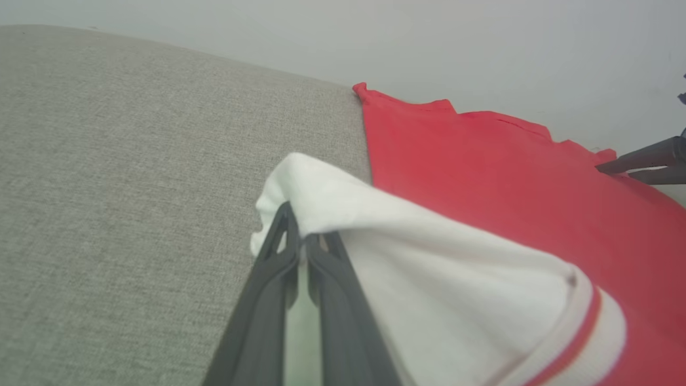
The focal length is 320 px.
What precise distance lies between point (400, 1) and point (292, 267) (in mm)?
484

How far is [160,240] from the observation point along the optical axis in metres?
0.14

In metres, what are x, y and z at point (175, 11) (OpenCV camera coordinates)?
(-0.247, -0.269, 0.441)

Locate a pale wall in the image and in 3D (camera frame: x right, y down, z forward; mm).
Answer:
(355, 14), at (17, -259, 459)

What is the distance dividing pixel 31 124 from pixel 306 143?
17.3 cm

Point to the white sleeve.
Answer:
(433, 276)

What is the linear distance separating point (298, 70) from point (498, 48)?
310 millimetres

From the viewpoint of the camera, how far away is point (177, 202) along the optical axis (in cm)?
15.9

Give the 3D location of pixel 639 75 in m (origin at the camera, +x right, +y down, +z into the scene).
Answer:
(0.483, -0.192, 0.535)

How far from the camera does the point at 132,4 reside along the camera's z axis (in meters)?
0.43

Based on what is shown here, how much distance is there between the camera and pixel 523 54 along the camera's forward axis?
1.663 feet

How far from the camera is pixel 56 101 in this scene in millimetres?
192

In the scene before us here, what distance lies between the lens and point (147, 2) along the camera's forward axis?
0.43m

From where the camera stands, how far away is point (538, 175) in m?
0.29

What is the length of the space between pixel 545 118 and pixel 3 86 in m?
0.71

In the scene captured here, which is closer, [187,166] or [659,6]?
[187,166]

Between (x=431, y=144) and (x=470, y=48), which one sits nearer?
(x=431, y=144)

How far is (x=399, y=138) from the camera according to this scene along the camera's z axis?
27.4 centimetres

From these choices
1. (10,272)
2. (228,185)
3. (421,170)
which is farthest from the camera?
(421,170)
